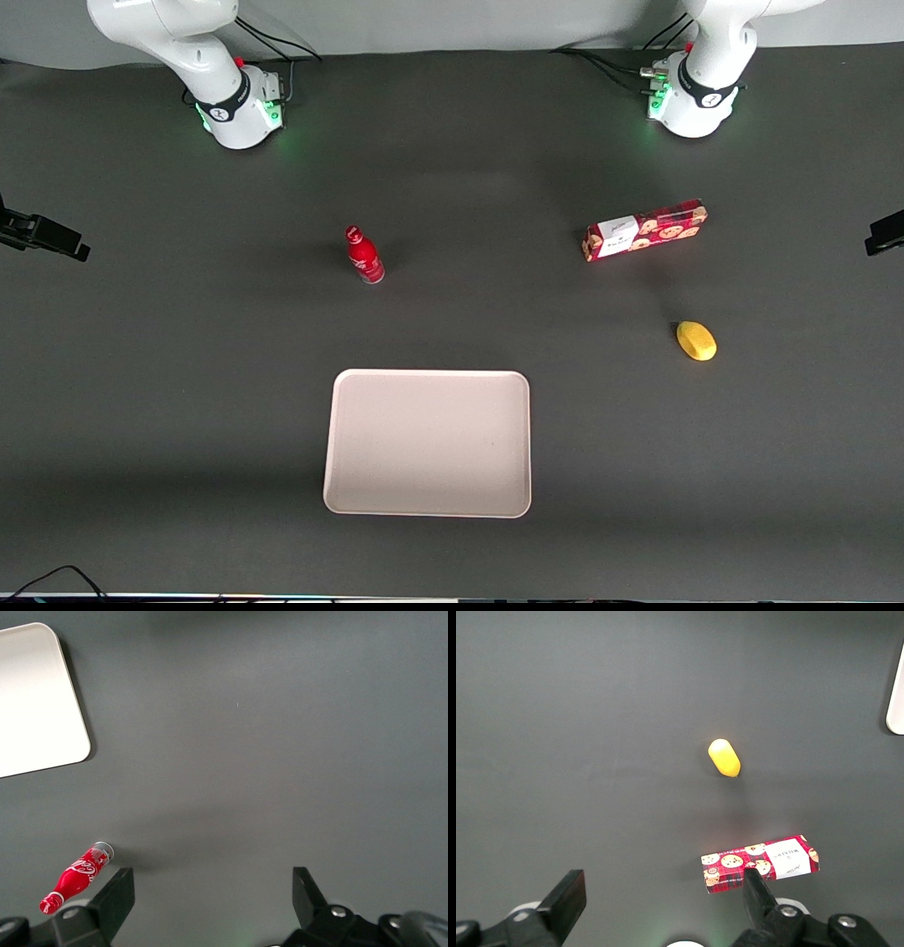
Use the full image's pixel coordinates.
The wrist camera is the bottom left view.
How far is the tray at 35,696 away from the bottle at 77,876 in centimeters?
36 centimeters
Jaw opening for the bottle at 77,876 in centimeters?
5 centimeters
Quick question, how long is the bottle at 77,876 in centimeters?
19 centimeters
